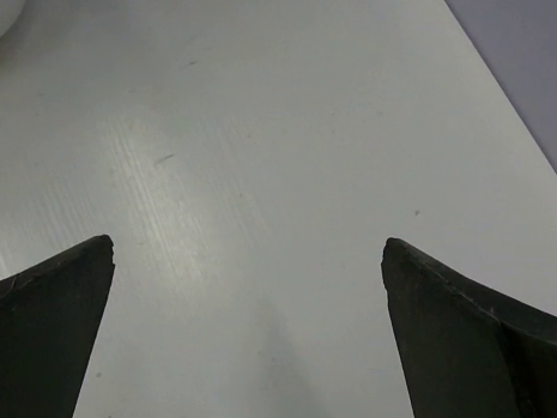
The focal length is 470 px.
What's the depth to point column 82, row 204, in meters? Depth: 0.34 m.
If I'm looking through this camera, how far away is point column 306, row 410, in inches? Around 13 in.
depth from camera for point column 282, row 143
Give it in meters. About 0.38 m from the camera.
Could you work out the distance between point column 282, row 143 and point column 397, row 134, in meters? ~0.10 m
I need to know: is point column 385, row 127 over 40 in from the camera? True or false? false
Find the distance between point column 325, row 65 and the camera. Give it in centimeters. About 41 cm from the camera.
